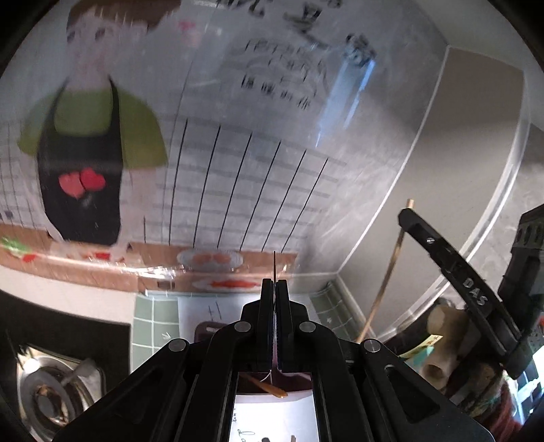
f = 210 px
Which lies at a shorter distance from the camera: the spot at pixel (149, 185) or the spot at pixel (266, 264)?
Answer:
the spot at pixel (149, 185)
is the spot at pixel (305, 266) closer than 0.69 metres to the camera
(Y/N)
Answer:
Y
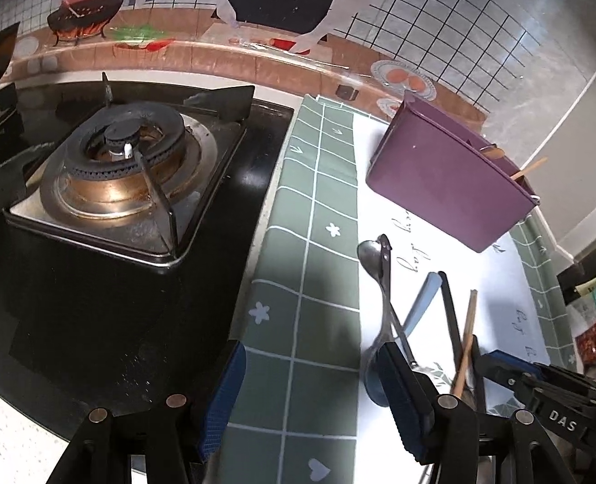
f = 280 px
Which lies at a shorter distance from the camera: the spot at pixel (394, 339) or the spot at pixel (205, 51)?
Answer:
the spot at pixel (394, 339)
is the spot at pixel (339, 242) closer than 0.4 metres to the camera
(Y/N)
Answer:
Y
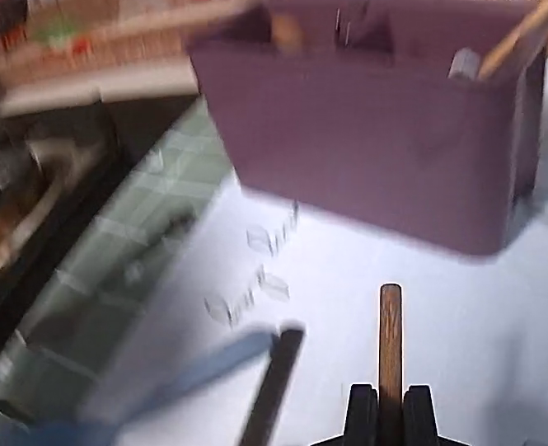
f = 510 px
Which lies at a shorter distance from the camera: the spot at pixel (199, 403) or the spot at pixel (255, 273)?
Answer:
the spot at pixel (199, 403)
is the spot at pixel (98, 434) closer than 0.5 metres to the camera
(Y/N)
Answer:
Y
